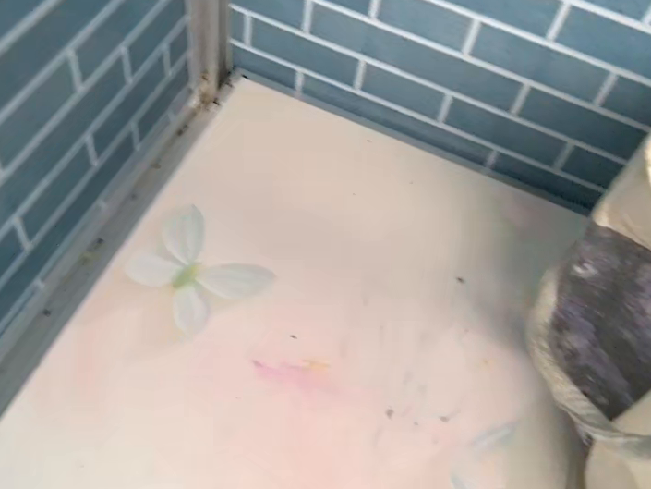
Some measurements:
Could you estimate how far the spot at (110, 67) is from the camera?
About 525 millimetres.
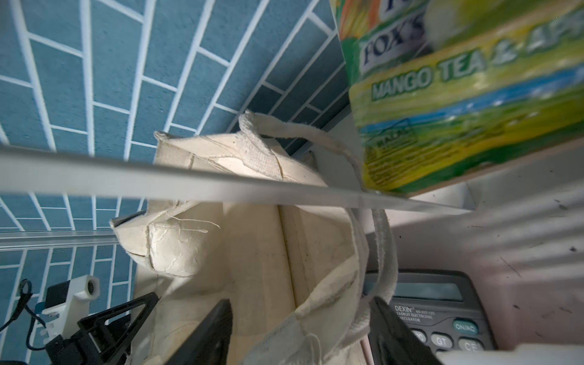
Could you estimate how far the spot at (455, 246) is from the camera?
About 206 millimetres.
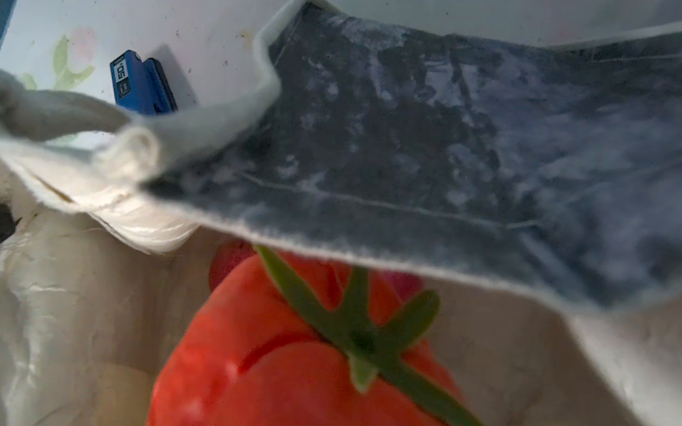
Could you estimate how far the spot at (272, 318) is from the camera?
About 73 millimetres.
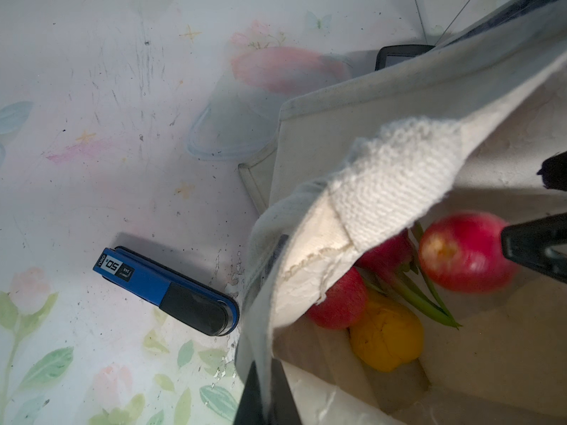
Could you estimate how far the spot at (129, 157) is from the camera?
About 279 millimetres.
